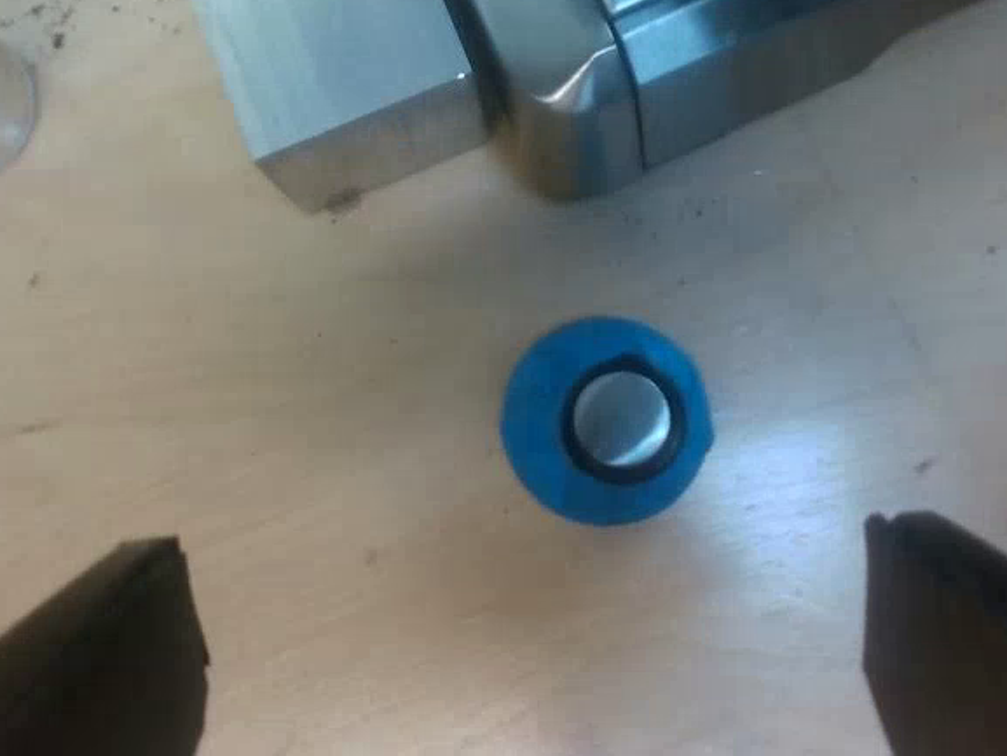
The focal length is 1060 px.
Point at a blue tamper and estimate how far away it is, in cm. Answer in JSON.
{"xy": [608, 421], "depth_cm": 19.4}
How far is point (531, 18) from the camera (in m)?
0.220
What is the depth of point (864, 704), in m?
0.256
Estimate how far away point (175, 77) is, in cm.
27.9
